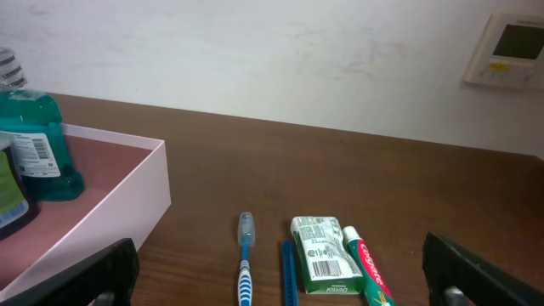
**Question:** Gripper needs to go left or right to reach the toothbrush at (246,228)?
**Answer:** Left, as far as I can tell.

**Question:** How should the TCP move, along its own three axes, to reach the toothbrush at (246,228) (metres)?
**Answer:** It's 0.026 m to the left, 0.132 m down and 0.170 m forward.

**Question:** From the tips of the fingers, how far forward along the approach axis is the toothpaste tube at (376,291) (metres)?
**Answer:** 0.106 m in the pointing direction.

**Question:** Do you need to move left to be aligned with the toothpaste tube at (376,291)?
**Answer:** No

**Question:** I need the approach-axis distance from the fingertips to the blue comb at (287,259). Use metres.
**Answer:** 0.144 m forward.

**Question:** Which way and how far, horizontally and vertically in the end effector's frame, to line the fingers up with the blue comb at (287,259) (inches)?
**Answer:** In the gripper's frame, pointing the fingers straight at the blue comb at (287,259) calls for a shift of 0.7 in to the right and 5.9 in down.

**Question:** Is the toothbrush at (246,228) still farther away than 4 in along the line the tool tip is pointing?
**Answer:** Yes

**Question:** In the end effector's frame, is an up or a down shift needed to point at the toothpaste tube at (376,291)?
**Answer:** Shift down.

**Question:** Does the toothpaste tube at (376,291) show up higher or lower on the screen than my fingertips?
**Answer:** The toothpaste tube at (376,291) is lower in the shot.

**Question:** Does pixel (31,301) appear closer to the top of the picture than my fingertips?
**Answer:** No.

